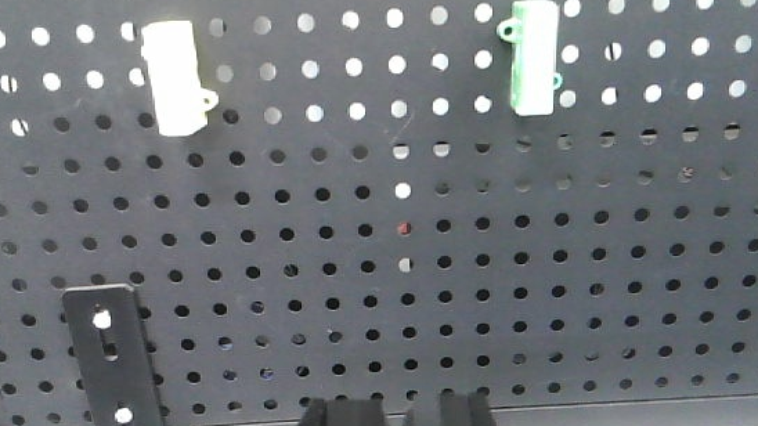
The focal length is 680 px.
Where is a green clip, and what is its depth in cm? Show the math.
Position in the image: (535, 54)
Endpoints: (528, 0), (530, 115)
Size in the image = √((530 - 528)² + (115 - 0)²) = 115 px
Real size ≈ 4.0 cm
Depth = focal length · real size / size in the image = 680 · 4.0 / 115 = 23.7 cm
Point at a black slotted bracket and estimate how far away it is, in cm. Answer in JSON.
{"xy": [114, 371], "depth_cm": 29.5}
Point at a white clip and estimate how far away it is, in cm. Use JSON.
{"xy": [177, 78], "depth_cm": 24.0}
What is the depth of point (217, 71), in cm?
25.3
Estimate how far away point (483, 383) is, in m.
0.305
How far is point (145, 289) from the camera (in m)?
0.285
